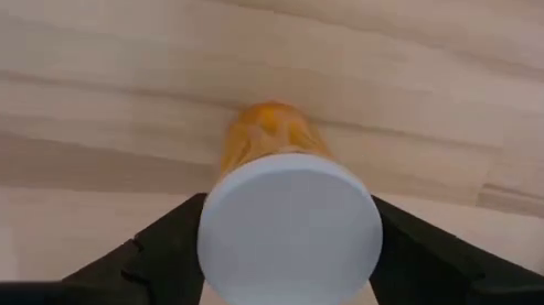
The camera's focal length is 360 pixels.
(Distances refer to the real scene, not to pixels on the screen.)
> How far do you reckon the spot at pixel [452, 74] is from the spot at pixel [339, 130]? Use a full sentence.
A straight line from the spot at pixel [452, 74] to the spot at pixel [339, 130] would be 1.9 inches long.
> How far do you reckon the spot at pixel [97, 172] is from the spot at pixel [398, 39]? Use a full sentence.
A straight line from the spot at pixel [97, 172] to the spot at pixel [398, 39] would be 5.3 inches long.
> How far do you reckon the spot at pixel [424, 274] is from the spot at pixel [292, 68]? Use a full sentence.
A straight line from the spot at pixel [424, 274] to the spot at pixel [292, 68] would be 3.5 inches long.
> distance from camera to the spot at pixel [292, 68]? Use a full sentence.
The spot at pixel [292, 68] is at a depth of 5.5 inches.
> Depth to the spot at pixel [534, 20], please. Use a full sentence.
The spot at pixel [534, 20] lies at roughly 5.4 inches from the camera.
> checking depth order, the spot at pixel [97, 172] or the spot at pixel [424, 274] nearer the camera? Use a full sentence.
Depth-wise, of the spot at pixel [97, 172] and the spot at pixel [424, 274], the nearer is the spot at pixel [424, 274].
> Could you check if the spot at pixel [398, 39] is closer to the camera than 3 inches? Yes or no?
No.
